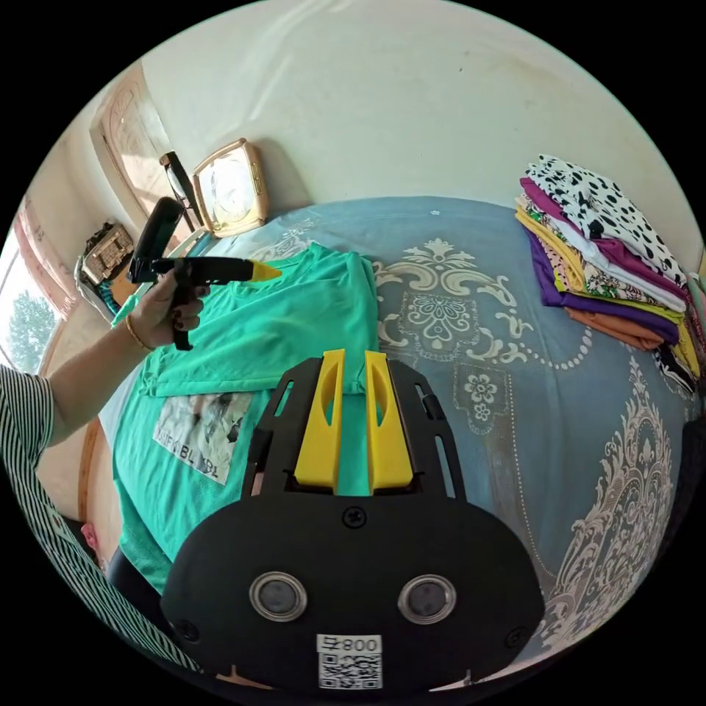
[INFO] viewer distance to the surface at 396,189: 19 inches
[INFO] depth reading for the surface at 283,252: 18 inches
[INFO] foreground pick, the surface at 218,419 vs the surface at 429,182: the surface at 218,419
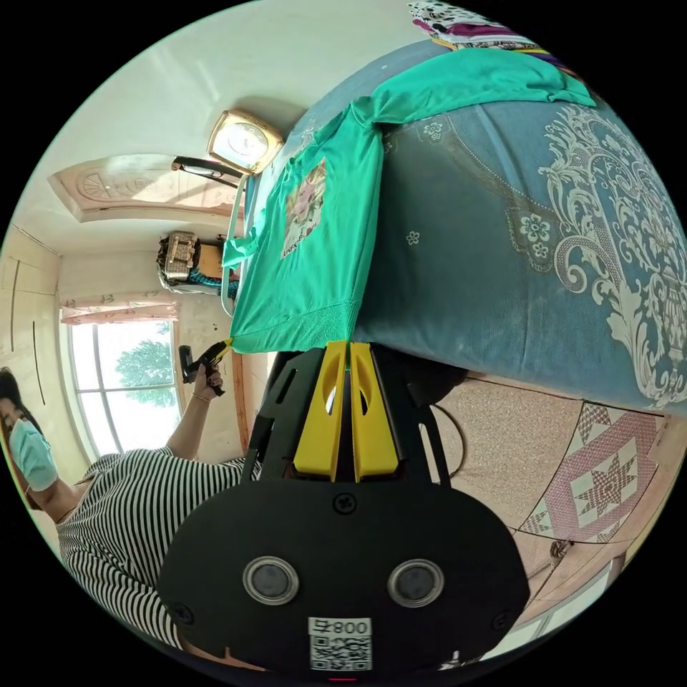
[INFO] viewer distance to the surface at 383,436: 3 inches
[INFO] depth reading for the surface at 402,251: 11 inches
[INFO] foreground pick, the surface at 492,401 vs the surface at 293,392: the surface at 293,392
